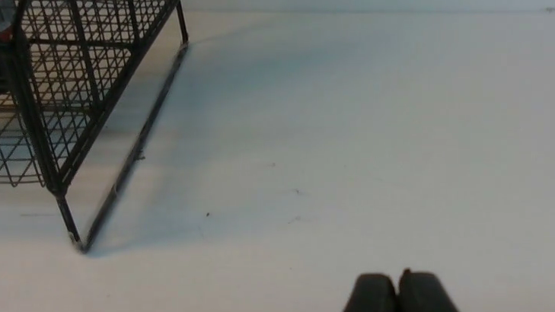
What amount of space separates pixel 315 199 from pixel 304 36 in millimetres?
200

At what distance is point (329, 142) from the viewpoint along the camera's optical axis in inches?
16.34

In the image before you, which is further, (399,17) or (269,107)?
(399,17)

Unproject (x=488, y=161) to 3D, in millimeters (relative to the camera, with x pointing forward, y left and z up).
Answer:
(387, -121, -3)

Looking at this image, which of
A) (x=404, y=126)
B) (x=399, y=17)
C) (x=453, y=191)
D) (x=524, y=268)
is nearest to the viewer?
(x=524, y=268)

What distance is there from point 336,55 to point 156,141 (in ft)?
0.497

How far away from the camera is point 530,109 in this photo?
0.427m

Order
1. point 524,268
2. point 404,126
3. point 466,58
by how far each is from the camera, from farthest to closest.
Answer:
point 466,58 → point 404,126 → point 524,268

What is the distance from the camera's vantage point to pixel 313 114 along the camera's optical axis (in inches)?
17.42

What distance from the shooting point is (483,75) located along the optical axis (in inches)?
18.35

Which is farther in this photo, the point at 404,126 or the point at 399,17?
the point at 399,17

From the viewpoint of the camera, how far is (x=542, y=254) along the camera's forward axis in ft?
1.061

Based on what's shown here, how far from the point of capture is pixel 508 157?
0.388m

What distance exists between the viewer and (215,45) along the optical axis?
20.96 inches

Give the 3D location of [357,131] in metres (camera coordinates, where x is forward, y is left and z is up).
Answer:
(0.423, -0.049, 0.015)

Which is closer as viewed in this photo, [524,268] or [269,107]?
[524,268]

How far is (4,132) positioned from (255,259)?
0.197 m

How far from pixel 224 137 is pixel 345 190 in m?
0.091

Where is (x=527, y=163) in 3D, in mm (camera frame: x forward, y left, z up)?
(383, -143, -4)

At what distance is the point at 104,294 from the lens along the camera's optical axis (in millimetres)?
332

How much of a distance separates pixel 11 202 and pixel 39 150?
84 mm

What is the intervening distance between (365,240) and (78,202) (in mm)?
155

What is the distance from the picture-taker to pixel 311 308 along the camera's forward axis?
1.019 feet
